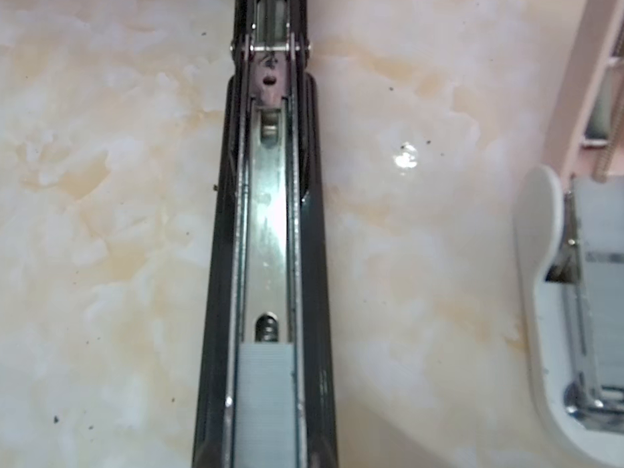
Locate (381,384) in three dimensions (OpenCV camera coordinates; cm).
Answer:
(1.8, 3.7, 12.6)

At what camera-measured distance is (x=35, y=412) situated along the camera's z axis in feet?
0.416

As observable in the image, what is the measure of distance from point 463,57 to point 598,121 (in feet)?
0.213

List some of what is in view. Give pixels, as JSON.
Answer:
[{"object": "grey staple strip", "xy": [263, 412]}]

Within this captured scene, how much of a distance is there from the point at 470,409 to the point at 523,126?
85mm

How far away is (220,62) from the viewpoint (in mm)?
173

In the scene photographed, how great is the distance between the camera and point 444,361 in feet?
0.417

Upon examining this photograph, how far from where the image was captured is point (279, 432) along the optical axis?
3.48 inches

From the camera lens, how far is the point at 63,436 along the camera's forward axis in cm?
12.4

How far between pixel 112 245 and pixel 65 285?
0.062 feet

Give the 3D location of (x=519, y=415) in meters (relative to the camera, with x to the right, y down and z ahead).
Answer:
(0.050, 0.042, 0.121)

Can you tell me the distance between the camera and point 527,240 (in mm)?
130

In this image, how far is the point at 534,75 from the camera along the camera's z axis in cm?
16.0

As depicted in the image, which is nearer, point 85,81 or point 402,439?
point 402,439

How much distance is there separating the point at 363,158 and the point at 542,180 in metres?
0.052

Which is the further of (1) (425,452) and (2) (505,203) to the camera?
(2) (505,203)

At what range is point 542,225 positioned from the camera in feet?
0.396

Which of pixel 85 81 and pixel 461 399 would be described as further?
pixel 85 81
